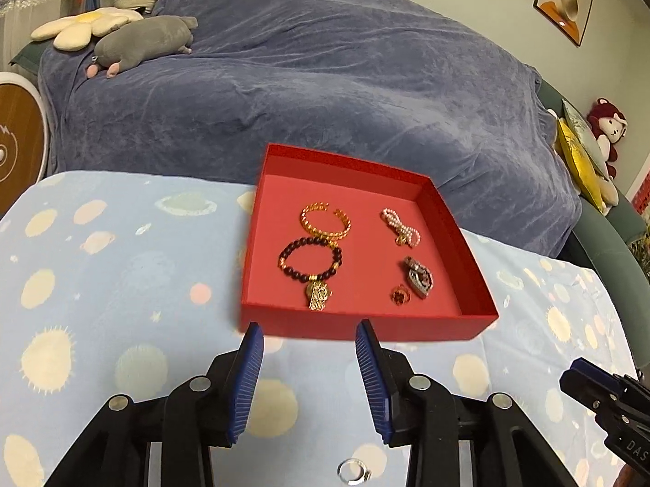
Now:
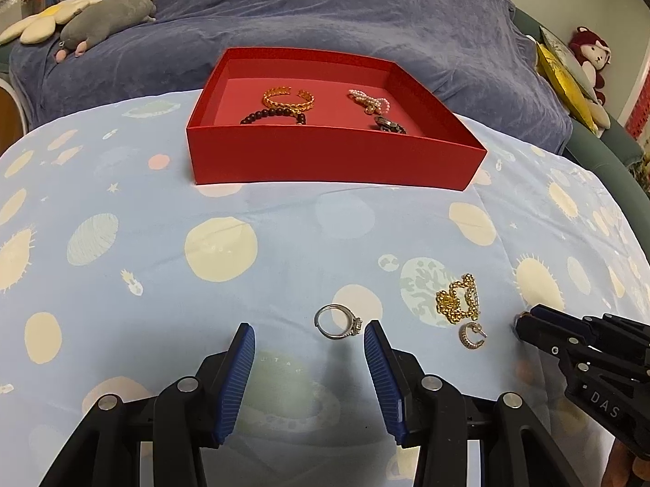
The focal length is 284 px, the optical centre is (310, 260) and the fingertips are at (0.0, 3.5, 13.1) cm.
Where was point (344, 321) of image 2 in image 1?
[358, 470]
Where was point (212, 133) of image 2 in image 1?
[263, 308]
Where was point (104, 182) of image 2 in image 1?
[145, 305]
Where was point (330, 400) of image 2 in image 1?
out of view
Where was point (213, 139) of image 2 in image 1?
[263, 311]
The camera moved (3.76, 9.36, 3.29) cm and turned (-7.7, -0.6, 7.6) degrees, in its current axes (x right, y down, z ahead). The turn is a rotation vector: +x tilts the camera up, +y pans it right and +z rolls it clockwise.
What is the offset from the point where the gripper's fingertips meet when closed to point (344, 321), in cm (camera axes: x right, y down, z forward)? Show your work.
Same point in image 1: (358, 470)
Lens distortion: too large to triangulate
Estimated depth: about 15.0 cm
Right of the camera = (x - centre x) * depth / focal length = (344 - 310) * 15.0 / 284 = 1.8 cm
Down from the camera = (y - centre y) * depth / focal length = (321 - 260) * 15.0 / 284 = 3.2 cm
From the fingertips = (right, down, depth) - fingertips = (1.8, 3.2, 15.0) - (0.0, 3.5, 13.1) = (1.8, -0.3, 1.9) cm
Between the fingers? no
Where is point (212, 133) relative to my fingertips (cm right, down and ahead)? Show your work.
Same point in image 1: (263, 308)
Lens distortion: too large to triangulate
Estimated depth: about 16.3 cm
Right of the camera: about -6.4 cm
Down from the camera: about -8.2 cm
From the fingertips = (right, down, depth) - fingertips = (-6.4, -8.2, 16.3) - (0.0, 3.5, 13.1) = (-6.4, -11.7, 3.2) cm
Between the fingers? no
